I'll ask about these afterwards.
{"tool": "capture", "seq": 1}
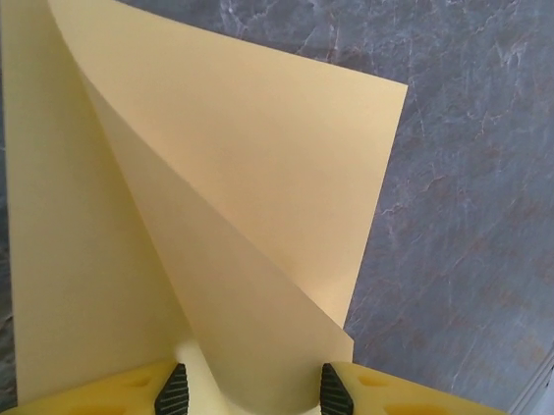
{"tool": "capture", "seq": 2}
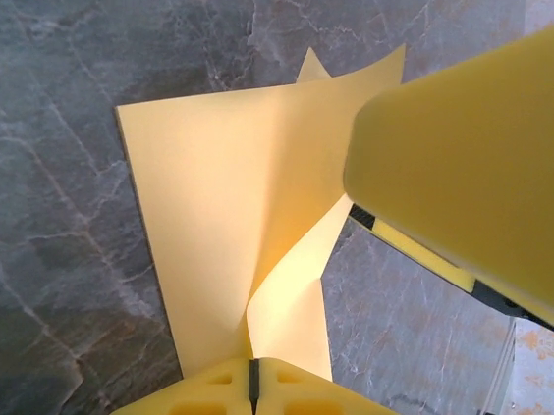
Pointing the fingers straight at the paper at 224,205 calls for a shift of 1 centimetre left and 4 centimetres up.
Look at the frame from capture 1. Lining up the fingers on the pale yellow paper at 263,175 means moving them 0 centimetres right and 4 centimetres up.
